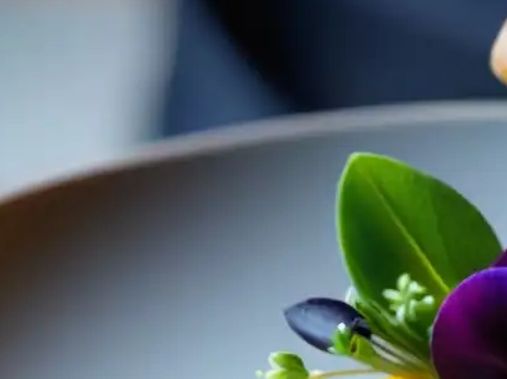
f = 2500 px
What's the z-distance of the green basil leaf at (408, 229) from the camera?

17.8 inches

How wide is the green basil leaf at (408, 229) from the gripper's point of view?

1.0 inches

